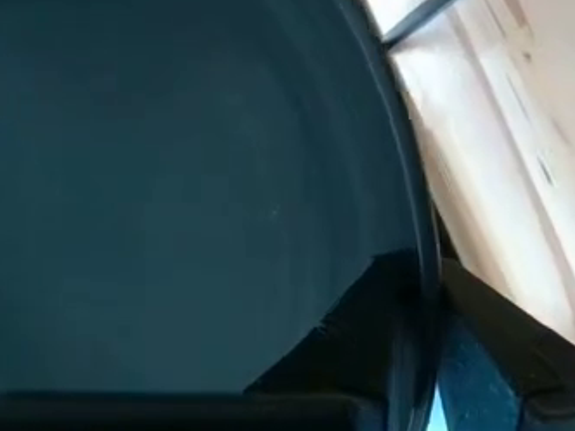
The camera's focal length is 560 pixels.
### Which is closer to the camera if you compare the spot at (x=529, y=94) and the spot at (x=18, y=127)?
The spot at (x=18, y=127)

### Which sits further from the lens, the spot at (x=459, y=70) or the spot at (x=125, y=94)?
The spot at (x=459, y=70)

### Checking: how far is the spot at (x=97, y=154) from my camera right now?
About 15.0 cm

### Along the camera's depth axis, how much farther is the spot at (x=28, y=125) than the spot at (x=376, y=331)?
About 8.3 cm

